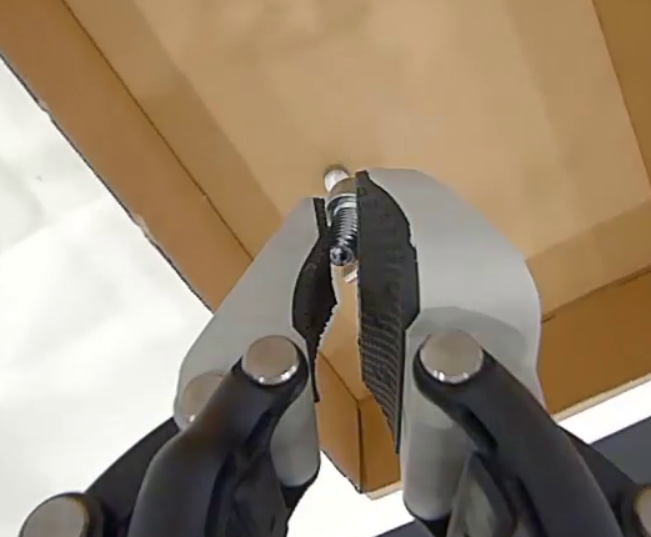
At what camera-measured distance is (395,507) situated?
426 mm

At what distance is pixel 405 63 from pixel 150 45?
109 millimetres

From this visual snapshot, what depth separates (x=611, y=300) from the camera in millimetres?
319

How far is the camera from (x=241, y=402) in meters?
0.086

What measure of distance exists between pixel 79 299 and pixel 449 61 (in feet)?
0.735

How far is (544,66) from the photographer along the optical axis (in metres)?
0.261

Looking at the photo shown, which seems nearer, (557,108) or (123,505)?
(123,505)

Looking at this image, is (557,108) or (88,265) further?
(88,265)

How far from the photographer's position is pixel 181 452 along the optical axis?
0.079 metres

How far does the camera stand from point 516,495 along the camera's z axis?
0.240ft

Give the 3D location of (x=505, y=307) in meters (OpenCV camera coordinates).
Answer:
(0.028, 0.006, 0.098)

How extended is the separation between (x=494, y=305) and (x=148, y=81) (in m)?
0.216

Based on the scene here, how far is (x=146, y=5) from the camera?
24.8 cm

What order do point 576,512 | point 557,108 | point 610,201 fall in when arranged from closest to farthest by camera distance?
point 576,512 < point 557,108 < point 610,201

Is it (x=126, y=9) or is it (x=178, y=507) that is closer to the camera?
(x=178, y=507)

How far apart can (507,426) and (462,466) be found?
13mm

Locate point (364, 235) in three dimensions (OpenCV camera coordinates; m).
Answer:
(0.007, -0.007, 0.127)

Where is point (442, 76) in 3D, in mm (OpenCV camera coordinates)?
(50, -88, 264)

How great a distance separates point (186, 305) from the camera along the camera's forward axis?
1.098 feet

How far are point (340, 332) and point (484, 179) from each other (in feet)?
0.375

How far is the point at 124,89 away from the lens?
0.265m

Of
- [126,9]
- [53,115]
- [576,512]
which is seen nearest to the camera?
[576,512]

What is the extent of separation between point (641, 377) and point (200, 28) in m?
0.257
